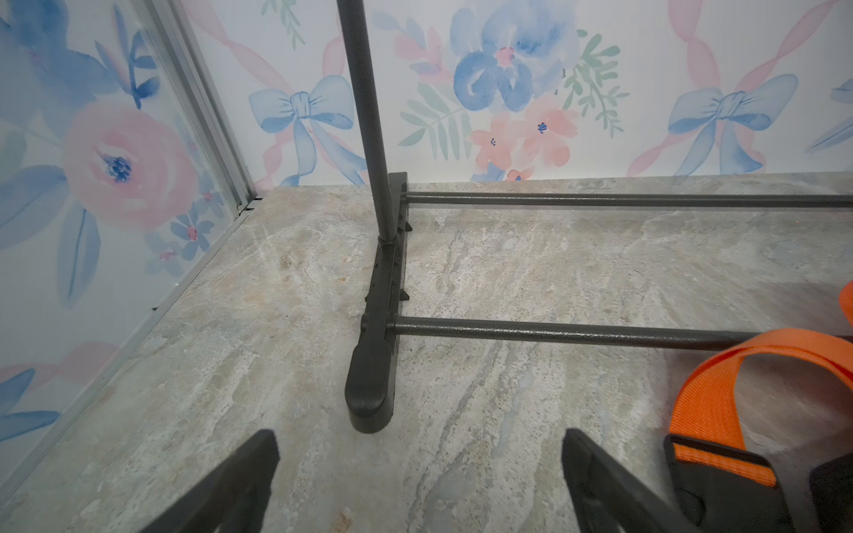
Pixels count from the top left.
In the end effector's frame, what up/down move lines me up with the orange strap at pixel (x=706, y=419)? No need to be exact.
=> 62 mm down.
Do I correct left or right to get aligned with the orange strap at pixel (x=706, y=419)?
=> Right.
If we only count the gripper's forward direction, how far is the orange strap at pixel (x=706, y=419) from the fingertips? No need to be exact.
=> About 56 mm.
